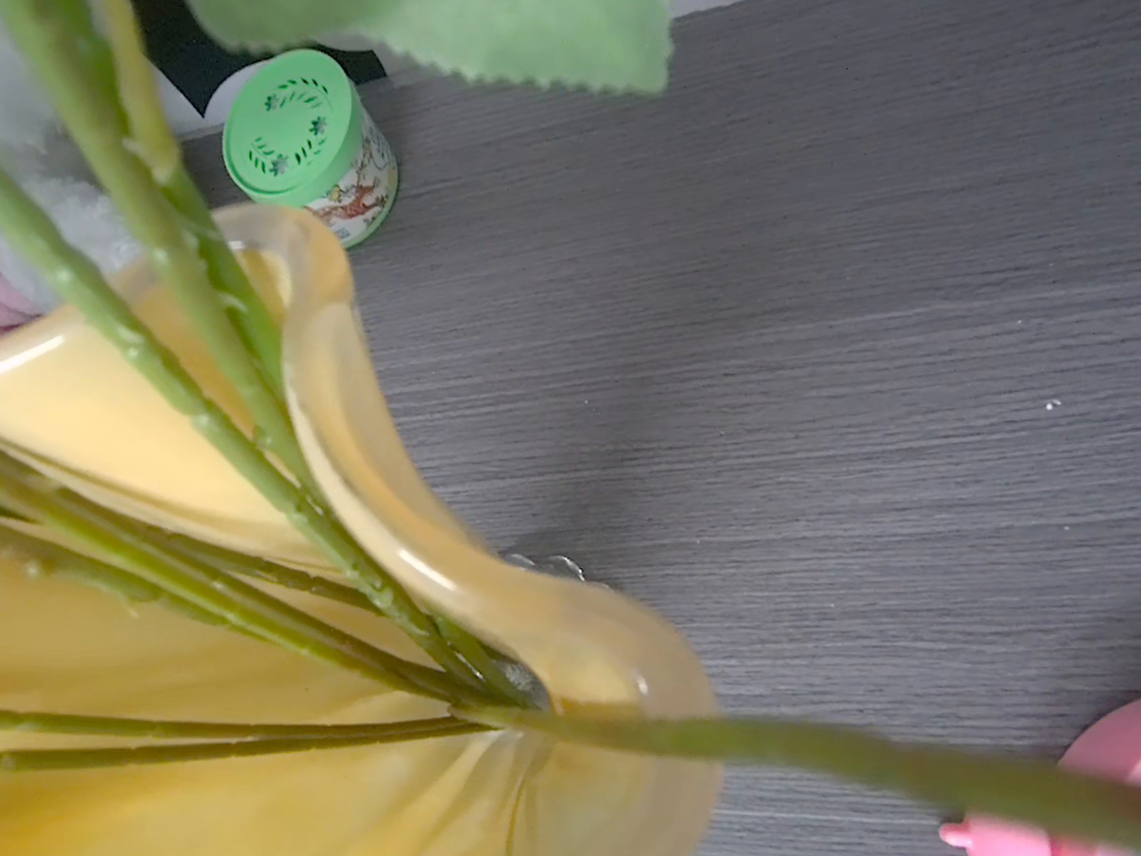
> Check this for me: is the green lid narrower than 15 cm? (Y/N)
Y
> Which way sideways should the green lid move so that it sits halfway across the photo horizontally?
right
